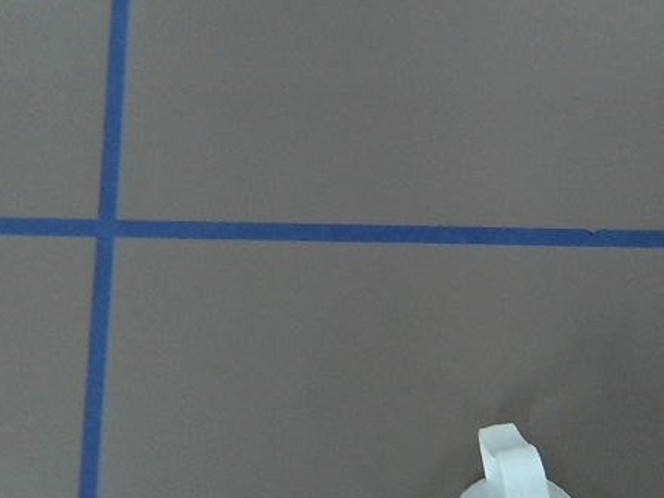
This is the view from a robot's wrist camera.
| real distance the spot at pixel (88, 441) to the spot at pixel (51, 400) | 0.03 meters |
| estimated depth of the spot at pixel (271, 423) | 0.38 meters |
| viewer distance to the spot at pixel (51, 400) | 0.39 meters |
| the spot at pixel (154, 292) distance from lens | 0.39 meters |
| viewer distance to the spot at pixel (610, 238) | 0.38 meters |
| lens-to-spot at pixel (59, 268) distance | 0.40 meters |
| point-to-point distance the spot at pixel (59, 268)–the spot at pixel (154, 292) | 0.05 meters |
